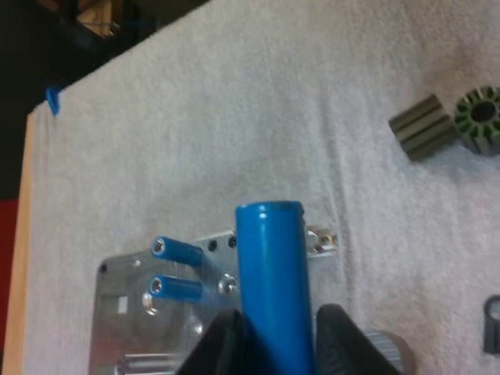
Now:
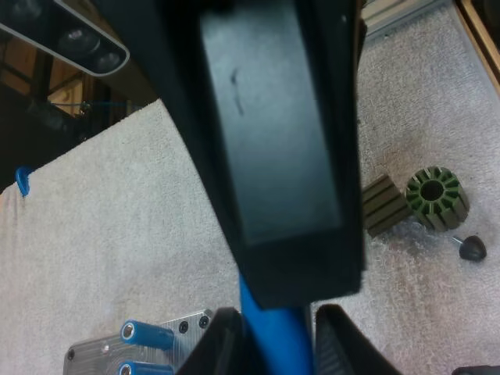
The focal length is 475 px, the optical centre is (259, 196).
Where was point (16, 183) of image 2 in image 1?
[47, 102]
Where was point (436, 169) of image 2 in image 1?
[489, 89]
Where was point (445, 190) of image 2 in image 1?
[498, 111]
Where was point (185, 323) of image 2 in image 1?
[214, 241]
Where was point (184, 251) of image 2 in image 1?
[214, 173]
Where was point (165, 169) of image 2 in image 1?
[195, 89]
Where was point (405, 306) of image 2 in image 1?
[441, 233]
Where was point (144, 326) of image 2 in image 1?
[174, 243]
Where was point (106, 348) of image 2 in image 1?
[137, 262]
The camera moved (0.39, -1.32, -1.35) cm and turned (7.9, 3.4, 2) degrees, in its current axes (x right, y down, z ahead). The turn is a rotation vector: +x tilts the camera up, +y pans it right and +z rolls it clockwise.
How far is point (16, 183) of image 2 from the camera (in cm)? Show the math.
In image 1: (47, 102)
Lens distortion: small
With the camera's turn undone = (47, 102) rotated by (-7.9, -3.4, -2) degrees = (14, 175)
Parallax in y = 175 - 183 = -8 px, too small to triangulate
Estimated depth: about 75.4 cm
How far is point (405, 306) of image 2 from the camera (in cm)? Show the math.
In image 1: (441, 233)
Lens distortion: small
With the camera's turn undone = (441, 233) rotated by (-7.9, -3.4, -2) degrees = (415, 293)
Parallax in y = 293 - 306 = -13 px
Pixels from centre = 293 - 196 = 97 px
Depth = (focal length * move down - pixels from centre * move ahead) / parallax = (475 * (-1.32) - 97 * (-1.35)) / (-13) = (-627 - (-130.95)) / (-13) = -496.05 / (-13) = 38.2 cm
